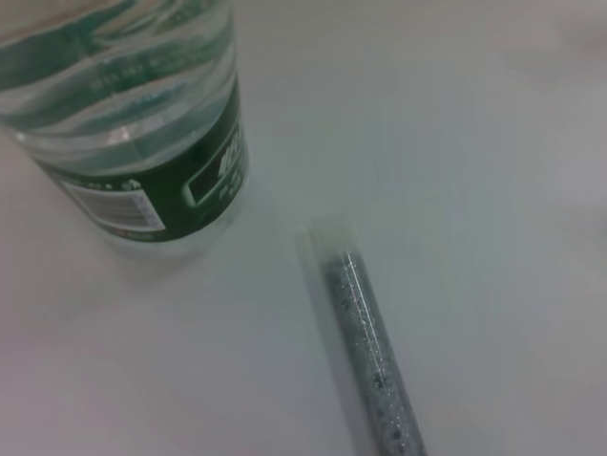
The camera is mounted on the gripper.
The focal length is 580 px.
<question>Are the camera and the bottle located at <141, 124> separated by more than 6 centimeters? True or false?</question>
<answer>True.</answer>
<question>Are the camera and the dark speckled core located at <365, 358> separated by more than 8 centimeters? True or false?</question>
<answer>True.</answer>
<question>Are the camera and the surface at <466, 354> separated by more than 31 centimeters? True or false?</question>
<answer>False.</answer>
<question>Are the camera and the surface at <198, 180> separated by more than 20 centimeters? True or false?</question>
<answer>False.</answer>
